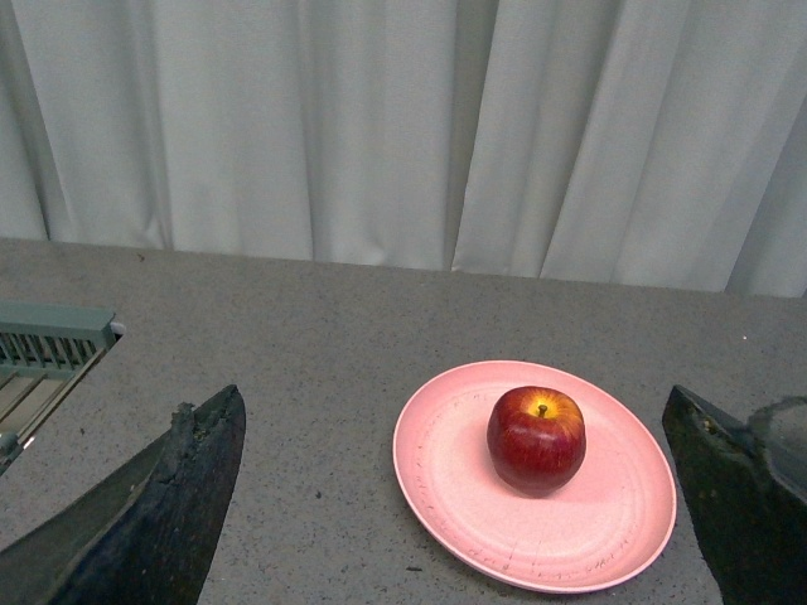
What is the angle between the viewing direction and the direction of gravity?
Around 58°

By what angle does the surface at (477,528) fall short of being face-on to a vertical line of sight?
Around 4°

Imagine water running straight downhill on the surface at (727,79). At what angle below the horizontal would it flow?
Around 89°

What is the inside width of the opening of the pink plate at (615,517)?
Around 21.3 centimeters

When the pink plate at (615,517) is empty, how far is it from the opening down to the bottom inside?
Around 2.4 centimeters

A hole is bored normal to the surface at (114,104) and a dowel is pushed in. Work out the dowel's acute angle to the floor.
Around 5°

